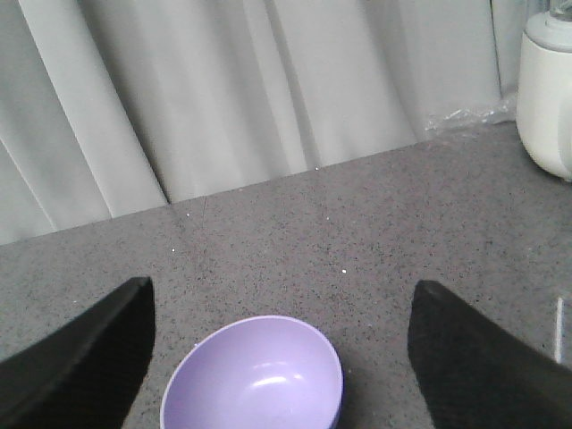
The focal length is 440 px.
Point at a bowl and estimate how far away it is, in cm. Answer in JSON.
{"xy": [266, 371], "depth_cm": 37.5}
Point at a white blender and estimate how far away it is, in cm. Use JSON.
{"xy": [545, 85], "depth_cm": 48.6}
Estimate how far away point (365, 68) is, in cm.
65.5
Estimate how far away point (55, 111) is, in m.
0.65
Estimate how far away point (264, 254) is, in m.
0.56
